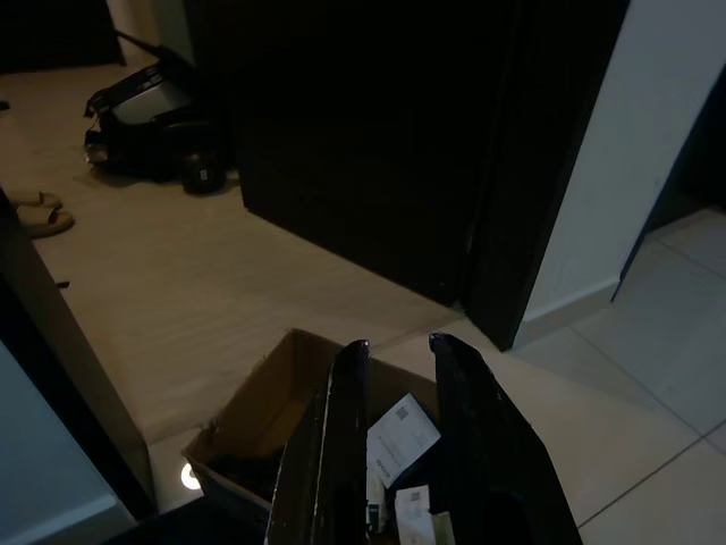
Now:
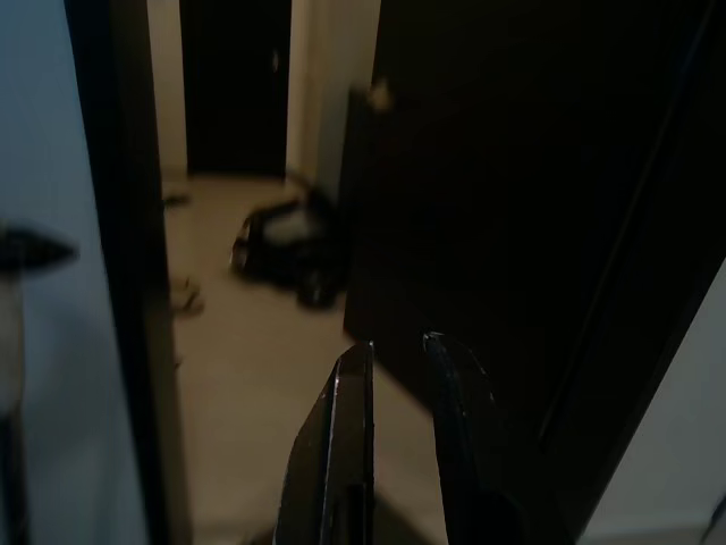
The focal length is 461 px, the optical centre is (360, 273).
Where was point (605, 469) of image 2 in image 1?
[539, 254]
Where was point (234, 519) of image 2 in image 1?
[185, 414]
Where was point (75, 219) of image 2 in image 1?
out of view
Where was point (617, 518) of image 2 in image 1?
[551, 297]
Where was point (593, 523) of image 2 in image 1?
[532, 308]
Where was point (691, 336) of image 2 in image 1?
[608, 95]
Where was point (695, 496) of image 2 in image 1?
[609, 259]
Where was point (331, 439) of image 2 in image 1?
on the gripper
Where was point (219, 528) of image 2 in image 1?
[172, 427]
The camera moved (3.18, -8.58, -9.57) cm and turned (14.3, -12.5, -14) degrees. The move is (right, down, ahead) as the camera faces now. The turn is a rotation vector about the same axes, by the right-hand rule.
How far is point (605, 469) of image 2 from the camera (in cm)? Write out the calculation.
Same point in image 1: (539, 254)
Lens distortion: small
With the camera's turn undone = (539, 254) rotated by (-14.3, 12.5, 14) degrees = (660, 440)
Parallax in x = 660 - 605 = 55 px
Pixels from centre = 660 - 360 = 300 px
Depth = (focal length * move right - pixels from centre * move ahead) / parallax = (461 * 3.18 - 300 * (-9.57)) / 55 = (1465.98 - (-2871)) / 55 = 4336.98 / 55 = 78.9 cm
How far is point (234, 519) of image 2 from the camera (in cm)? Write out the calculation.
Same point in image 1: (185, 414)
Lens distortion: small
With the camera's turn undone = (185, 414) rotated by (-14.3, 12.5, 14) degrees = (237, 499)
Parallax in y = 499 - 519 = -20 px
Pixels from centre = 499 - 273 = 226 px
Depth = (focal length * move down - pixels from centre * move ahead) / parallax = (461 * (-8.58) - 226 * (-9.57)) / (-20) = (-3955.38 - (-2162.82)) / (-20) = -1792.56 / (-20) = 89.6 cm
